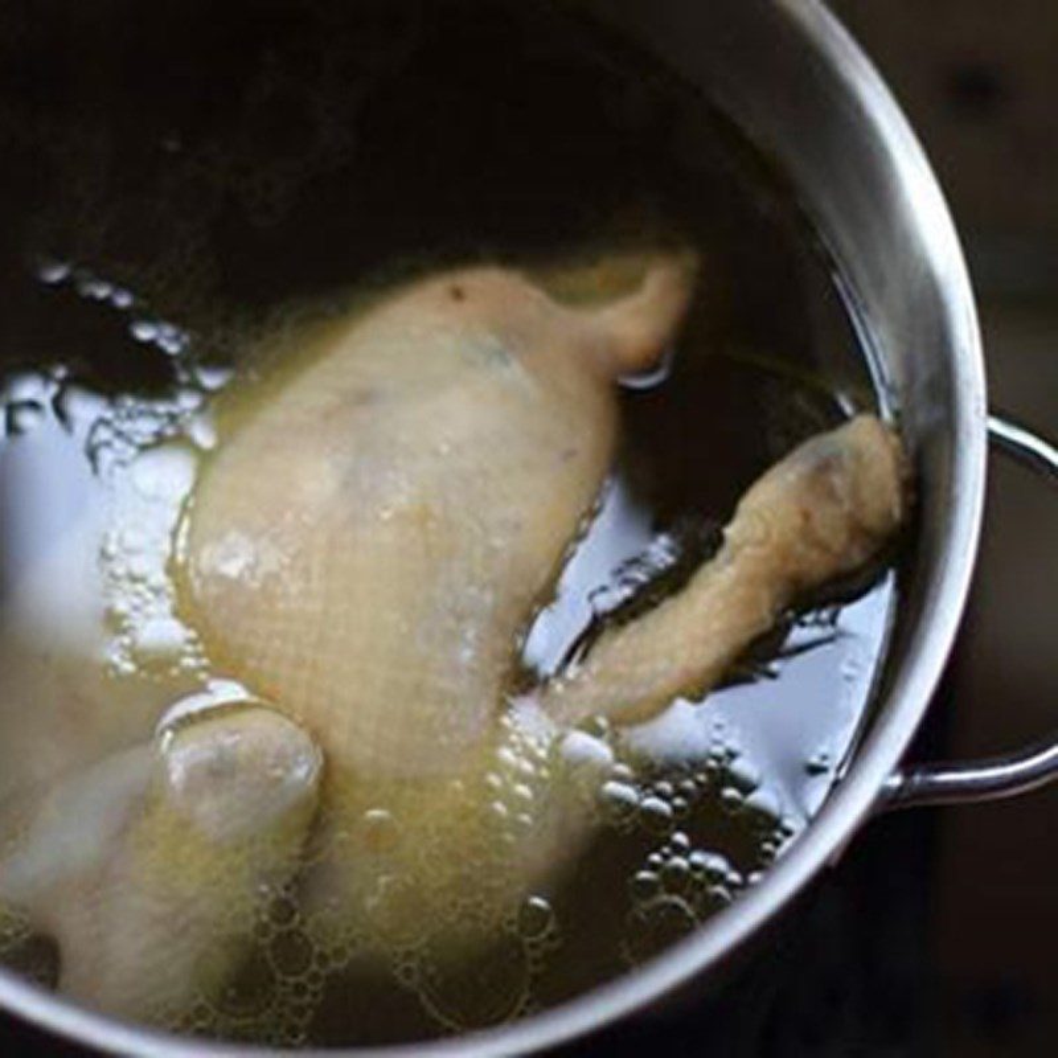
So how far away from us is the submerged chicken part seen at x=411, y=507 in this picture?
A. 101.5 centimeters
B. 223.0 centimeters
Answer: A
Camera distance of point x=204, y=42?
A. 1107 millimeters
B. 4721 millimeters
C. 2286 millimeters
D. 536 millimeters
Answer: A
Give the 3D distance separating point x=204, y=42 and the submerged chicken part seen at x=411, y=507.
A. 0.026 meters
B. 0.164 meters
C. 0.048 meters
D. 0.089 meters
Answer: B
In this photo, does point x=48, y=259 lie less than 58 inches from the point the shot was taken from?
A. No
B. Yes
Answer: B
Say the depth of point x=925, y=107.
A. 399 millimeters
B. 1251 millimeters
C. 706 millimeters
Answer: B
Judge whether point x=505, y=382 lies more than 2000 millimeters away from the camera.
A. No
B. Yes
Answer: A
